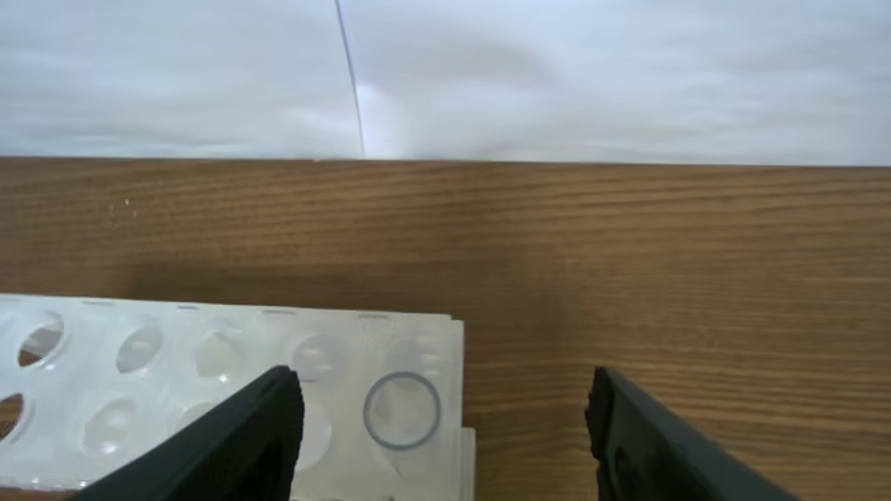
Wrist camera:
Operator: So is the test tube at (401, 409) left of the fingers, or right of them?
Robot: Left.
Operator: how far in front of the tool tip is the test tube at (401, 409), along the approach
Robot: 2.1cm.
